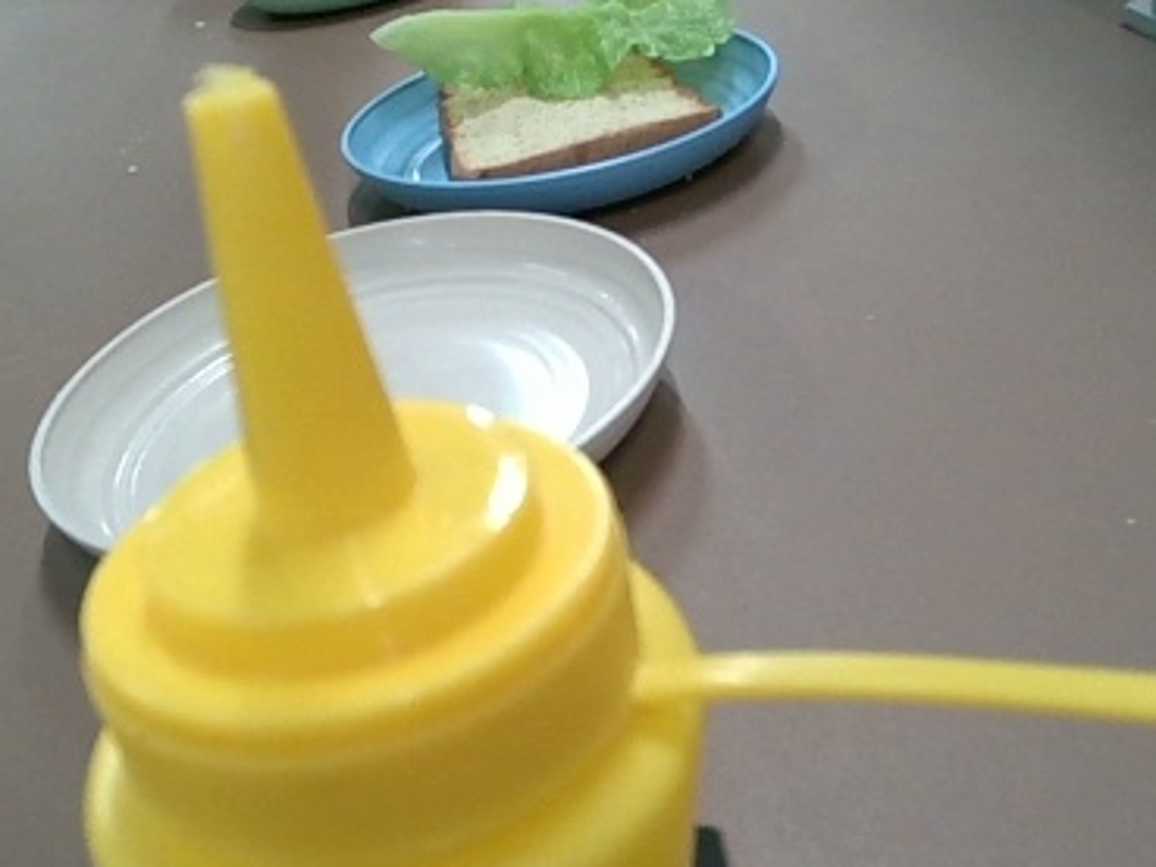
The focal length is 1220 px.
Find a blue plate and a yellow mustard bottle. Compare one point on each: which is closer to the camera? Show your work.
Blue plate: pixel (740, 70), depth ≈ 55.1 cm
Yellow mustard bottle: pixel (393, 805), depth ≈ 7.7 cm
Compare the depths: 7.7 < 55.1
Closer to the camera: yellow mustard bottle
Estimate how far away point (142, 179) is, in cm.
63.4
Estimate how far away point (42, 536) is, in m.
0.37
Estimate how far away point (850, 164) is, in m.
0.49
